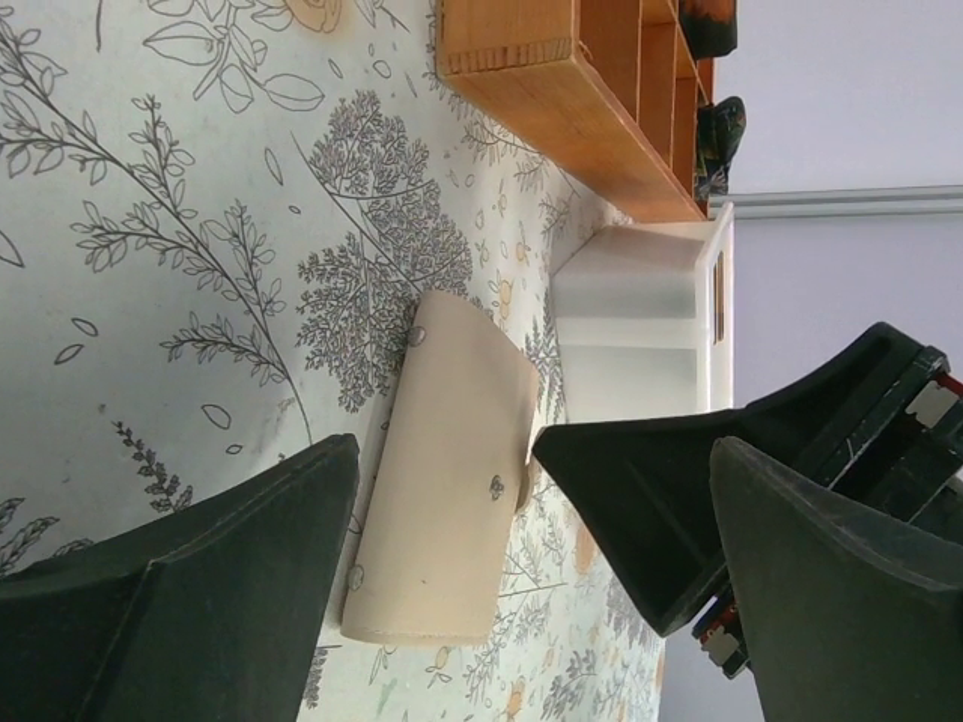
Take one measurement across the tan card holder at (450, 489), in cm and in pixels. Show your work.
True span ~ 10.7 cm
Opposite edges: (412, 644), (492, 323)
Apparent span = sqrt((492 - 412)**2 + (644 - 323)**2) = 331 px
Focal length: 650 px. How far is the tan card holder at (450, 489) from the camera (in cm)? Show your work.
Depth = focal length * true span / apparent span = 650 * 10.7 / 331 = 21.0 cm
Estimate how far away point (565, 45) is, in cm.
19.8
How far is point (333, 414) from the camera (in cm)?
17.6
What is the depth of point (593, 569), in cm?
42.4
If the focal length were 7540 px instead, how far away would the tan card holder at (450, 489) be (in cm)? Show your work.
Depth = focal length * true span / apparent span = 7540 * 10.7 / 331 = 243.7 cm
